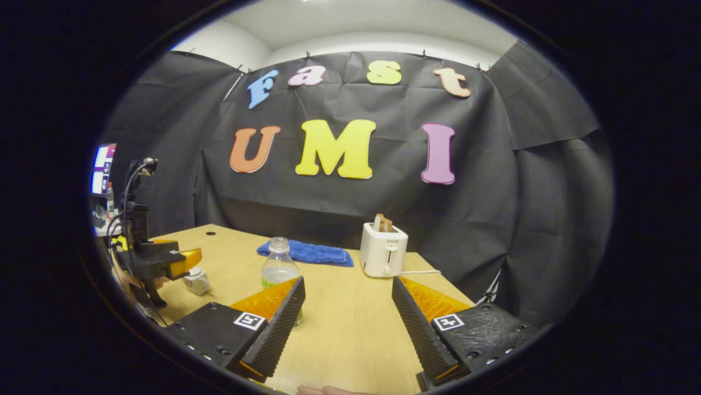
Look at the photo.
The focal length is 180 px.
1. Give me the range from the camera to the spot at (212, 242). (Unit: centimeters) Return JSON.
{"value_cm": 57.1}
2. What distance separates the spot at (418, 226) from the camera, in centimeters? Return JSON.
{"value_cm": 70.7}
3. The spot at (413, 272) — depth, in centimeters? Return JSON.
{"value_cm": 53.8}
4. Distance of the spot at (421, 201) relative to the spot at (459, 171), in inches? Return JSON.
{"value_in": 8.8}
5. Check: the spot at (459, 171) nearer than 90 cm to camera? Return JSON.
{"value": true}
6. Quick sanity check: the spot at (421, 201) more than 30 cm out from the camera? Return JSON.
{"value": true}
